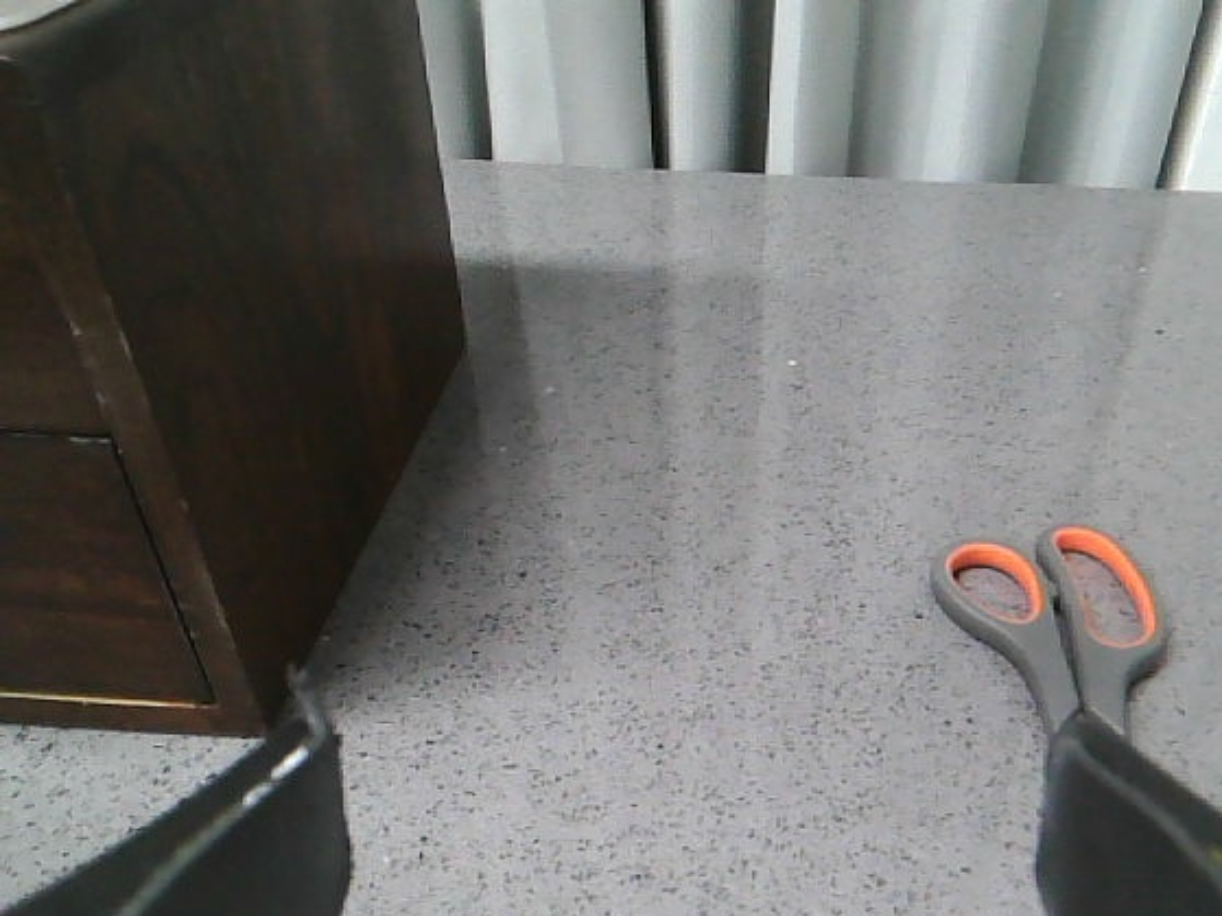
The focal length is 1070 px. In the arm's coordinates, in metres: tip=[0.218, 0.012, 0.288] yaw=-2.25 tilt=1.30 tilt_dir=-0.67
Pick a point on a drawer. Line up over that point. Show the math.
Drawer: pixel (90, 621)
Going straight down, the gripper lands: below the picture
Gap right in the picture ≈ -0.181 m
Gap up in the picture ≈ 0.160 m
Picture right, in the arm's axes = (cos(yaw), sin(yaw)) = (cos(-2.25), sin(-2.25)) = (-0.628, -0.778)
Picture up, in the arm's axes = (-sin(yaw), cos(yaw)) = (0.778, -0.628)
Move = gap right * picture right + gap up * picture up = -0.181 * (-0.628, -0.778) + 0.160 * (0.778, -0.628) = (0.238, 0.040) m
Target = tip + move = (0.218, 0.012) + (0.238, 0.040) = (0.456, 0.052) m
Length of the move = sqrt(0.238^2 + 0.040^2) = 0.241 m
Lined up before moving (within 0.02 m)? 0.241 >= 0.02, so no
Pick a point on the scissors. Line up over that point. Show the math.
Scissors: pixel (1089, 678)
Going straight down, the gripper lands: below the picture
Gap right in the picture ≈ 0.118 m
Gap up in the picture ≈ 0.169 m
Picture right, in the arm's axes = (cos(yaw), sin(yaw)) = (cos(-2.25), sin(-2.25)) = (-0.628, -0.778)
Picture up, in the arm's axes = (-sin(yaw), cos(yaw)) = (0.778, -0.628)
Move = gap right * picture right + gap up * picture up = 0.118 * (-0.628, -0.778) + 0.169 * (0.778, -0.628) = (0.057, -0.198) m
Target = tip + move = (0.218, 0.012) + (0.057, -0.198) = (0.275, -0.186) m
Length of the move = sqrt(0.057^2 + (-0.198)^2) = 0.206 m
Lined up before moving (within 0.02 m)? 0.206 >= 0.02, so no
